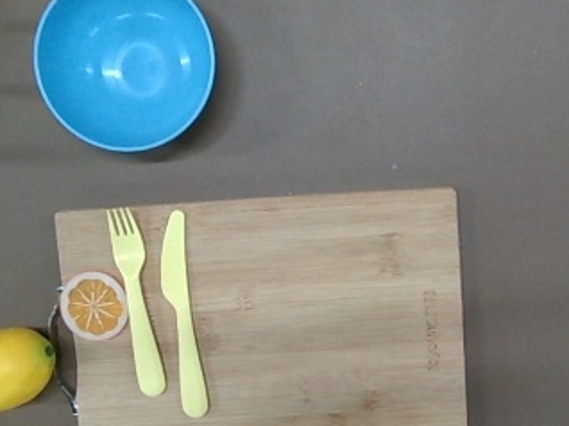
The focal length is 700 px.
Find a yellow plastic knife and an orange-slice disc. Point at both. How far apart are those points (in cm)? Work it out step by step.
Yellow plastic knife: at (174, 262), depth ≈ 56.5 cm
Orange-slice disc: at (93, 301), depth ≈ 56.8 cm
Offset in the image plane ≈ 7.5 cm
Depth offset = 56.8 - 56.5 = 0.3 cm
Straight-line distance = sqrt(offset in the image plane^2 + depth offset^2) = sqrt(7.5^2 + 0.3^2) = 7.5 cm
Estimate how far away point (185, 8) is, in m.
0.519
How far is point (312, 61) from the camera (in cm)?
56.4
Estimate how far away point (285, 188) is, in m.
0.575
